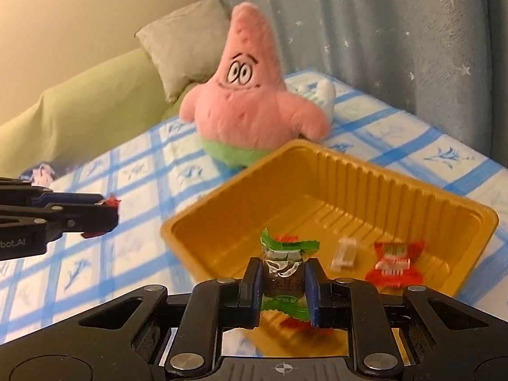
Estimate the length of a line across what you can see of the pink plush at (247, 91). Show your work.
Actual size ≈ 14.9 cm
Edges: (195, 124), (281, 71)
Size in pixels = √((281 - 195)² + (124 - 71)²) = 101 px
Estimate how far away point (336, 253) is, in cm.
32.9
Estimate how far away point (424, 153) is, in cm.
45.4
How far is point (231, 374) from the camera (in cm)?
5.4
